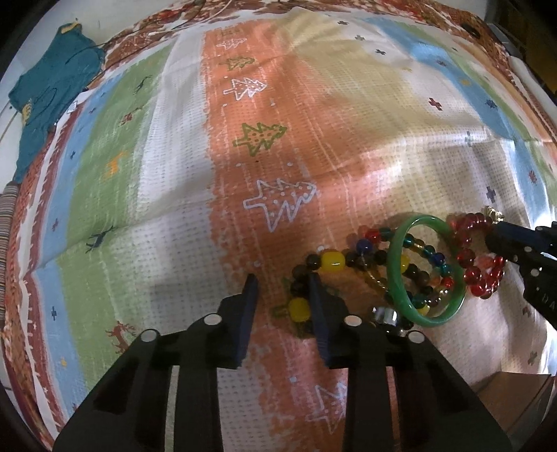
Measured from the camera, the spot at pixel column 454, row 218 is 12 cm away.
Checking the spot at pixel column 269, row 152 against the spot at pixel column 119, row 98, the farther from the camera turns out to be the spot at pixel column 119, row 98.
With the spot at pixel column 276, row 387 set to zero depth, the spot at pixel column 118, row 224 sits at 4 cm.
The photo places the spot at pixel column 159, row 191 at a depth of 14 cm.
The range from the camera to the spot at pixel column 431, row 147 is 13 cm.
